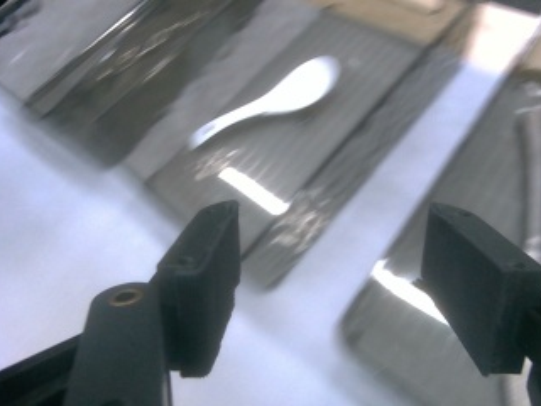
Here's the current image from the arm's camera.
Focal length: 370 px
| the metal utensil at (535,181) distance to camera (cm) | 24.3 |
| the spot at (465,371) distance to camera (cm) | 20.8 |
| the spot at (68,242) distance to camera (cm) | 31.6 |
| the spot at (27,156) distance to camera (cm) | 37.1 |
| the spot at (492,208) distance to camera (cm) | 24.3 |
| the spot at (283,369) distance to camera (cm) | 23.5 |
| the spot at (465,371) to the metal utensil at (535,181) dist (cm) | 13.9 |
